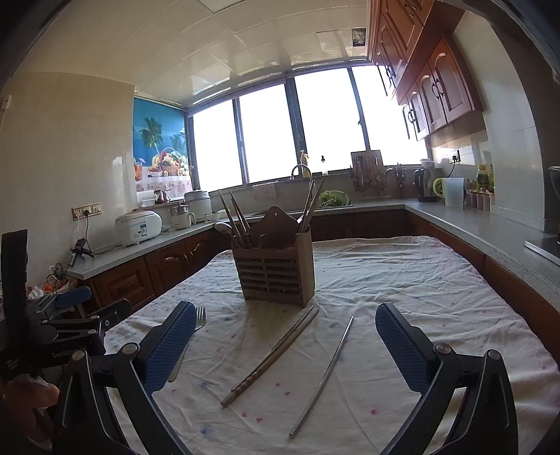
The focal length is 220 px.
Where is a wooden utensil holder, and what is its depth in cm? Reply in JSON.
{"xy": [277, 275], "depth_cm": 40.0}
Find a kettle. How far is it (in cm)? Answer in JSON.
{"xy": [422, 176], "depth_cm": 117.9}
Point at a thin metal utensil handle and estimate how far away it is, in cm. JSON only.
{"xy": [304, 416], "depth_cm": 16.4}
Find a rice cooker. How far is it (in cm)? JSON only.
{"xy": [139, 226], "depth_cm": 120.2}
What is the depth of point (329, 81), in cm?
177.2
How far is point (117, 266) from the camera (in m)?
0.848
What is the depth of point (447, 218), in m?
0.662
